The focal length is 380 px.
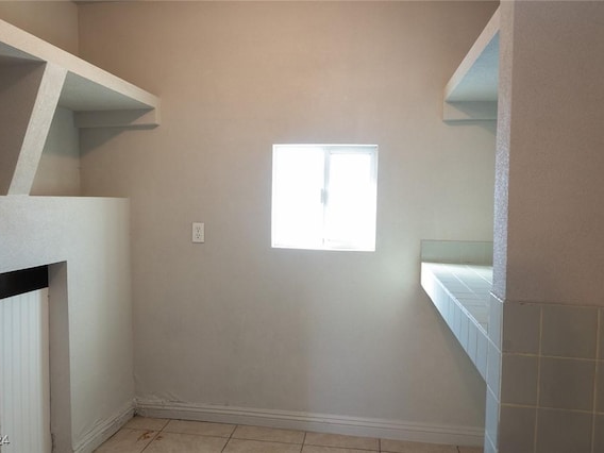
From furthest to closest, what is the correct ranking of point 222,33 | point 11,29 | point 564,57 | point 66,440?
point 222,33
point 66,440
point 11,29
point 564,57

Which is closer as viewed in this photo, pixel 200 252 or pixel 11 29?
pixel 11 29

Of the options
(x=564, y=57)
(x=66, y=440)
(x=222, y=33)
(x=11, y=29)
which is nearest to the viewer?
(x=564, y=57)

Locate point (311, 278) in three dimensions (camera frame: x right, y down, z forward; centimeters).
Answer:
(5, 31, 226)

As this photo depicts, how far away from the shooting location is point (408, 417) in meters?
2.20

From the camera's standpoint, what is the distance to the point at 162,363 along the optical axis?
93.3 inches

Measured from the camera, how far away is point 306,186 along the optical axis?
7.81ft

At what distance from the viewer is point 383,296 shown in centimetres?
221

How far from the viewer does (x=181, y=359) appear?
7.74 feet

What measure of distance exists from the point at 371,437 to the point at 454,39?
2.31 m

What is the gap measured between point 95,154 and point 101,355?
1.23 metres

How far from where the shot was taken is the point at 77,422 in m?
1.91

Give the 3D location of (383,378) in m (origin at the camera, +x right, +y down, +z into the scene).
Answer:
(0.48, 0.89, 2.22)

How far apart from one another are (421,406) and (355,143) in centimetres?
157

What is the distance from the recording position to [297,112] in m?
2.21

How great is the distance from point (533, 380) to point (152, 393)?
222 cm

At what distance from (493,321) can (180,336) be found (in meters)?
1.91

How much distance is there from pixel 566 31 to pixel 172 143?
78.2 inches

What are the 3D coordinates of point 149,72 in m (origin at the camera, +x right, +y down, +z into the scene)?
(-0.95, -0.95, 2.29)

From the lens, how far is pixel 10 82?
1536 millimetres

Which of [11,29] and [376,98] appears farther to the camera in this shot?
[376,98]

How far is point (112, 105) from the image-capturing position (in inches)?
86.2

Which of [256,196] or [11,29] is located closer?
[11,29]
